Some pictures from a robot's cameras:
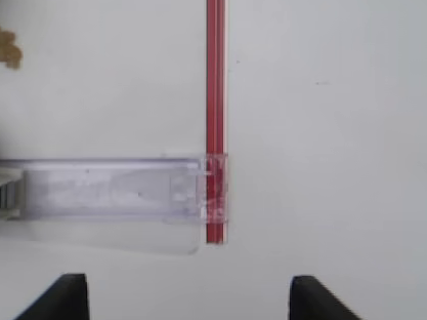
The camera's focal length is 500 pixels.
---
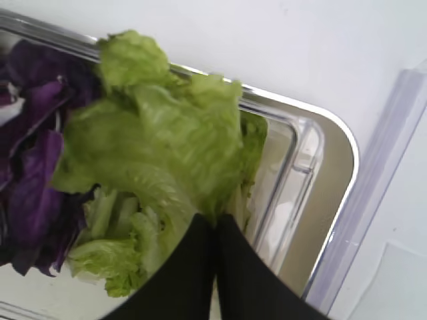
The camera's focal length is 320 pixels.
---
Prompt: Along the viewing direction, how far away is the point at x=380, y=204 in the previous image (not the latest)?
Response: 28.8 centimeters

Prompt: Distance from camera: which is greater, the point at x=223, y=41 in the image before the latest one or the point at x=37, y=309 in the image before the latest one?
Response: the point at x=223, y=41 in the image before the latest one

